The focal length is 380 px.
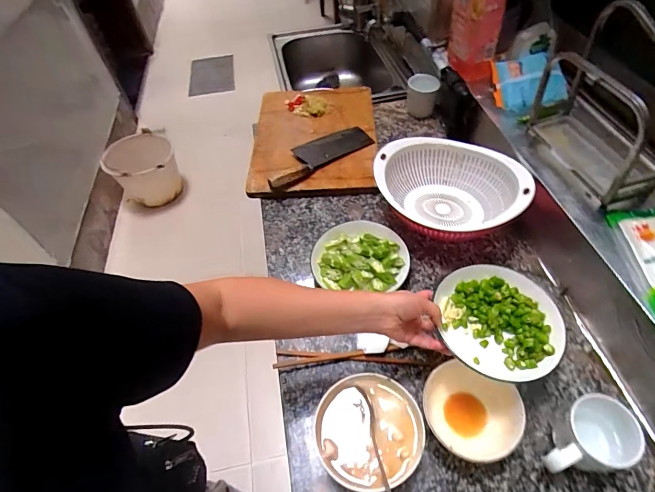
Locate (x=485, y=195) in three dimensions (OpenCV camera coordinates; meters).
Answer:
(0.319, -0.102, 0.757)

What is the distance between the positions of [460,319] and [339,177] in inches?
16.43

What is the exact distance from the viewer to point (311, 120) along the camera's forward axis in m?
0.949

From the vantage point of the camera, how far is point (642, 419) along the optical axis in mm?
520

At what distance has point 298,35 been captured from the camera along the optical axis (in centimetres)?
129.7

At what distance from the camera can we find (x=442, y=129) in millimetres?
922

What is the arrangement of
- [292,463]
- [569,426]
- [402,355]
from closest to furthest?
[569,426], [292,463], [402,355]

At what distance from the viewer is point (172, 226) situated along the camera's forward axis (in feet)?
6.199

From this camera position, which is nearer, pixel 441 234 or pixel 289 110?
pixel 441 234

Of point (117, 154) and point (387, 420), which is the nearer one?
point (387, 420)

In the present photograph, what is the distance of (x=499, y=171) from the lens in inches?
28.51

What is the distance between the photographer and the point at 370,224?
718 mm

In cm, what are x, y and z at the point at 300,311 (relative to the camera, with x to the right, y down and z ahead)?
(-3.1, 7.6, 44.7)

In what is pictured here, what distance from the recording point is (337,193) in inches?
32.10

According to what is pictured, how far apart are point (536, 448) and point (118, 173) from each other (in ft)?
5.609

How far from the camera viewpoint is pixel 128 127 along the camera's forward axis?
199.4 cm

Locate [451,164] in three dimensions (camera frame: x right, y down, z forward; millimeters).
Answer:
(259, -171, 780)

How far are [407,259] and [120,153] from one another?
1476 millimetres

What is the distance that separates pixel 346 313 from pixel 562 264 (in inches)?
17.10

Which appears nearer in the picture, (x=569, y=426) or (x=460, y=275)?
(x=569, y=426)

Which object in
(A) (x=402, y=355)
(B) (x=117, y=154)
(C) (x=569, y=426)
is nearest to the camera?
(C) (x=569, y=426)

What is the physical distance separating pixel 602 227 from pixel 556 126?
0.691 ft

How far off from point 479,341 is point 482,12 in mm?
605
